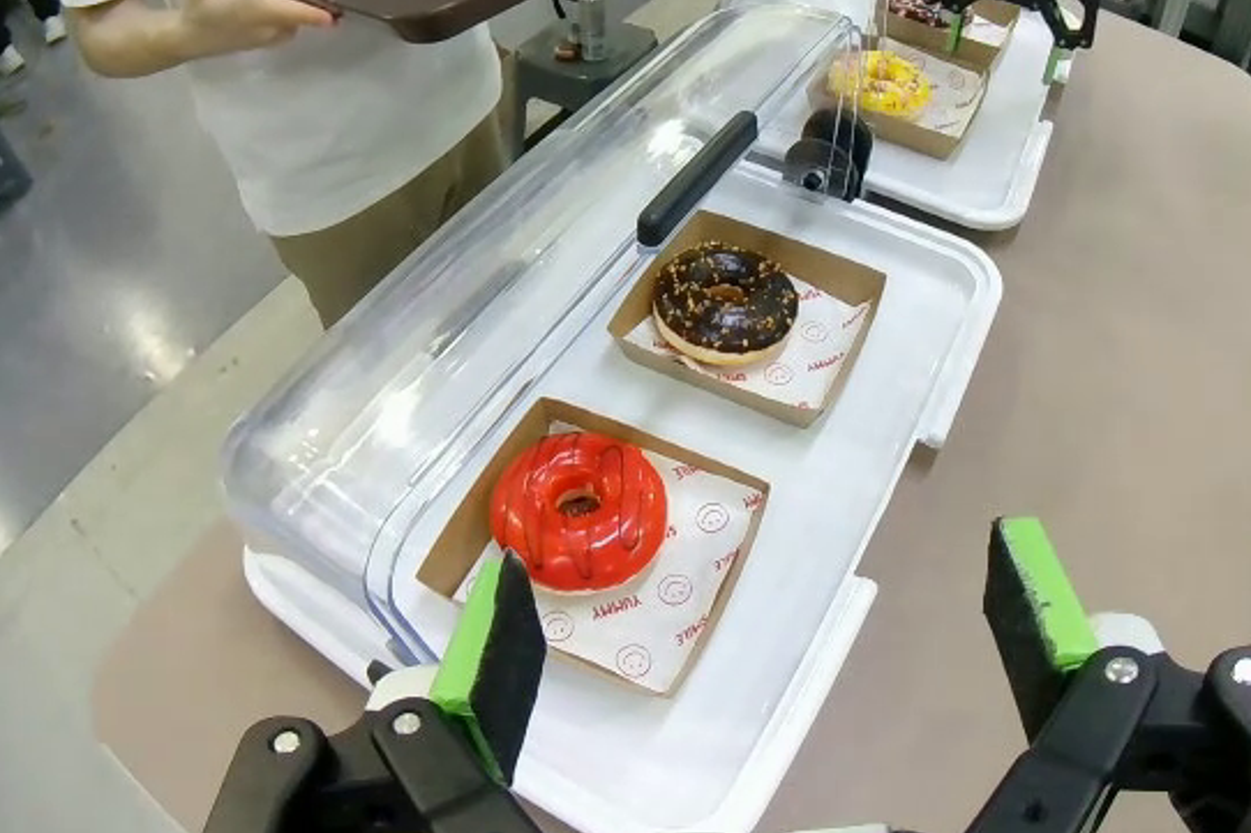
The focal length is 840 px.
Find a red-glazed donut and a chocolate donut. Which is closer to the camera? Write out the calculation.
Red-glazed donut: at (582, 497), depth ~ 42.8 cm
Chocolate donut: at (725, 305), depth ~ 52.0 cm
Comparison: 42.8 < 52.0
Closer: red-glazed donut
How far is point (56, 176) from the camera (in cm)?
196.1
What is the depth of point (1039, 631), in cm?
10.4
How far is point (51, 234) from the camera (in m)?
1.80
